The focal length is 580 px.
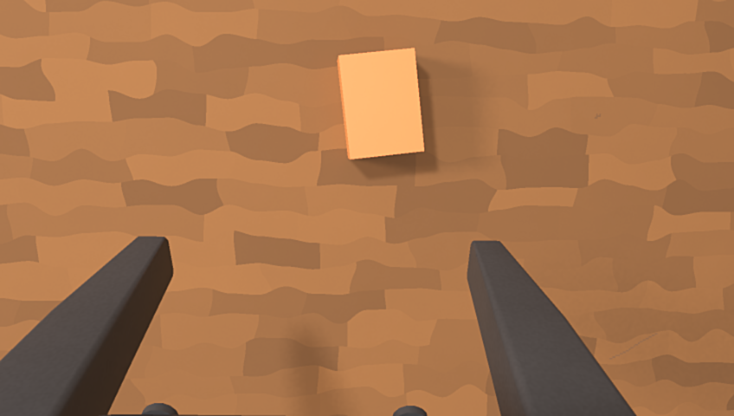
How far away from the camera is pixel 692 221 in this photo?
0.735 ft

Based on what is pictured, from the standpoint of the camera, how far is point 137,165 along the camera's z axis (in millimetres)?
203

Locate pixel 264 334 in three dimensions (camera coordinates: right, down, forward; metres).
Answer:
(-0.038, 0.047, 0.214)

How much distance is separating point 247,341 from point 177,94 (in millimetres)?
93

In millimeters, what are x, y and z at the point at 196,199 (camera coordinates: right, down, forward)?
(-61, -3, 206)

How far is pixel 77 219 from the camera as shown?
8.01 inches

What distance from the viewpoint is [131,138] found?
0.202m

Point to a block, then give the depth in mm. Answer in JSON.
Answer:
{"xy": [380, 103], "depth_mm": 195}

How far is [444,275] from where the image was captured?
8.57 inches

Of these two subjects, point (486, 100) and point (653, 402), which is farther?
point (653, 402)

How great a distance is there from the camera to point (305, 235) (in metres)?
0.211

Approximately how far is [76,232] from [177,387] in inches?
2.63

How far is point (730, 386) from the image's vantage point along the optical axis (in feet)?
0.767

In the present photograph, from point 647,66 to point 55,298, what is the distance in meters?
0.232

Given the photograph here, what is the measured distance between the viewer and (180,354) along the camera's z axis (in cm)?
21.2

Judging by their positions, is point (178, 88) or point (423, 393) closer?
point (178, 88)

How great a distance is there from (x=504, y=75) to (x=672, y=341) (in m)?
0.125

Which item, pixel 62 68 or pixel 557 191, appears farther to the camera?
pixel 557 191
